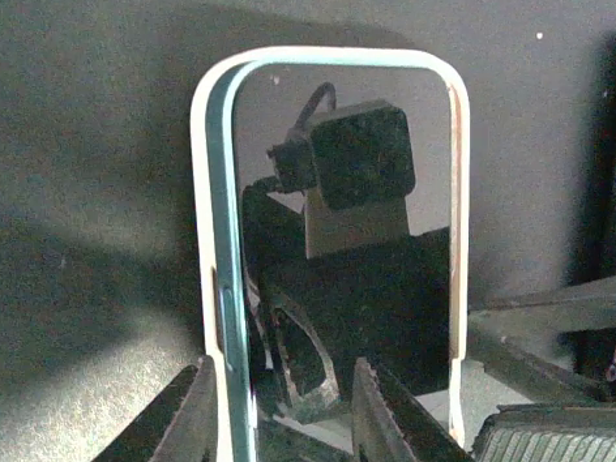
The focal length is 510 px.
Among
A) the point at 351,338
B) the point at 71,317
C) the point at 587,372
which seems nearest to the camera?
the point at 71,317

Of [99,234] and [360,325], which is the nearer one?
[99,234]

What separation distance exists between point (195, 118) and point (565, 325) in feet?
0.404

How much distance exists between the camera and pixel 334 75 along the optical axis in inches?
4.44

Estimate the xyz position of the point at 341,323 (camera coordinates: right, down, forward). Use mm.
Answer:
(8, 21, 121)

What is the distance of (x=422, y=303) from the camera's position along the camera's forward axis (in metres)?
0.134

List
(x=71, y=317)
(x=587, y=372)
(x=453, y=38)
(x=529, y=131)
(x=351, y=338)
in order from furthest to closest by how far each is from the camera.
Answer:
(x=587, y=372) → (x=529, y=131) → (x=453, y=38) → (x=351, y=338) → (x=71, y=317)

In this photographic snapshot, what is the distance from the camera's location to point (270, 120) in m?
0.107

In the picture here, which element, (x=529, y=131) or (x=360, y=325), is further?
(x=529, y=131)

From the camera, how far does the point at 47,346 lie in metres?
0.098

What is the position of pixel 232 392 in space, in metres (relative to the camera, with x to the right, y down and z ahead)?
(-0.016, 0.035, 0.111)

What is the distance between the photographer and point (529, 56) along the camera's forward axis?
0.166 m

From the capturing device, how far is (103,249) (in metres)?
0.101

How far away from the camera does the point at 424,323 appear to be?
0.444ft

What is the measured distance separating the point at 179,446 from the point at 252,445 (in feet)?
0.171

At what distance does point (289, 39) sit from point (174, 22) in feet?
0.090

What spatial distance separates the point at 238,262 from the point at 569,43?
0.471 ft

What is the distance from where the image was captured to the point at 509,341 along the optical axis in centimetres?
16.2

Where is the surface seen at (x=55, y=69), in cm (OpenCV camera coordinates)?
(-4.6, -3.0, 9.0)

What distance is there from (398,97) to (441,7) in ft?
0.129

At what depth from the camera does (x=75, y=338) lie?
0.329 feet
